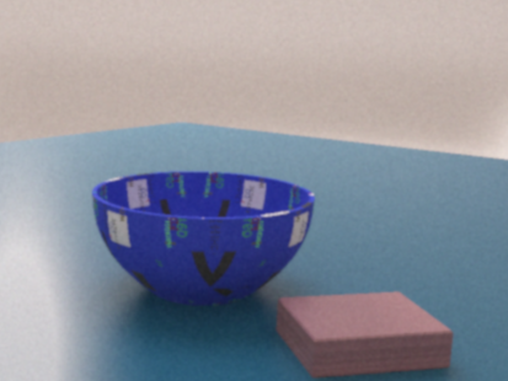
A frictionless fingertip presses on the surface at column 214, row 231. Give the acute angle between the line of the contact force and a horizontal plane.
4°
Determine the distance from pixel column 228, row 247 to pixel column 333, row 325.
6 cm
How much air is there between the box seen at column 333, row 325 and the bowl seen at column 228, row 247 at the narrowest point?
2 cm
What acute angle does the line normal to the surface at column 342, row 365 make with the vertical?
90°
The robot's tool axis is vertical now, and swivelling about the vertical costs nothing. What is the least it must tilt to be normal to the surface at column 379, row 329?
2°
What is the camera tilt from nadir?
78°
